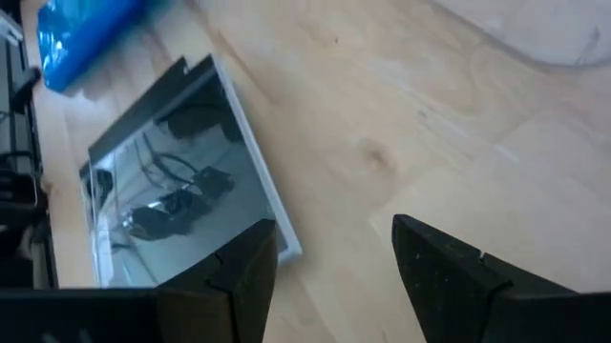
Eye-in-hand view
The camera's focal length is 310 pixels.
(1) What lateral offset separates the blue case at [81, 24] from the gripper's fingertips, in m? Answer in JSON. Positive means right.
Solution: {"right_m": -0.226}
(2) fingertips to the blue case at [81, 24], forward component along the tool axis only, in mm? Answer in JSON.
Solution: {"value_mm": 228}
